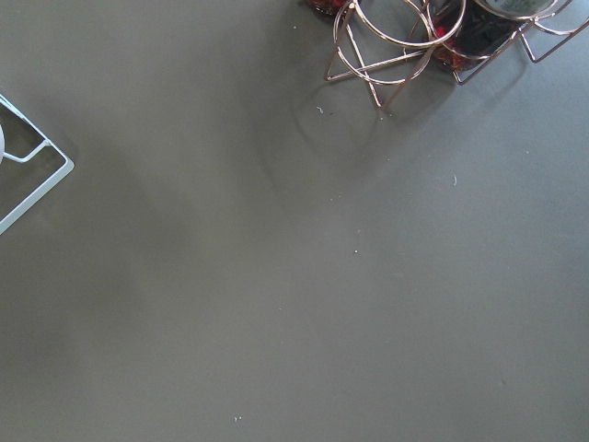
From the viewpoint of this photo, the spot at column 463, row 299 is 0.398 meters away.
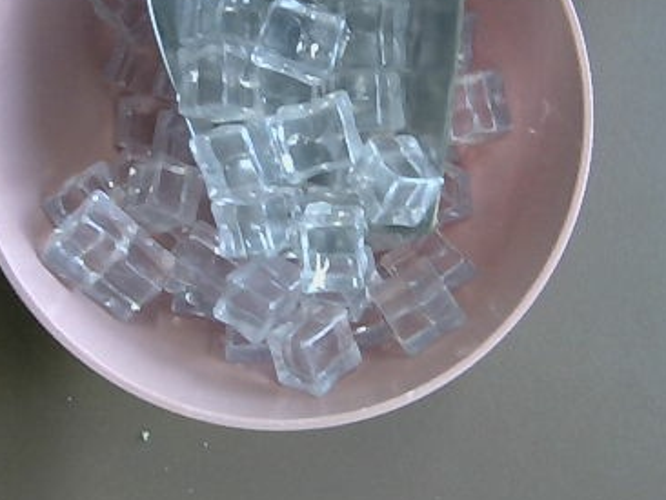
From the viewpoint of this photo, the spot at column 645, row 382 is 0.397 meters away.
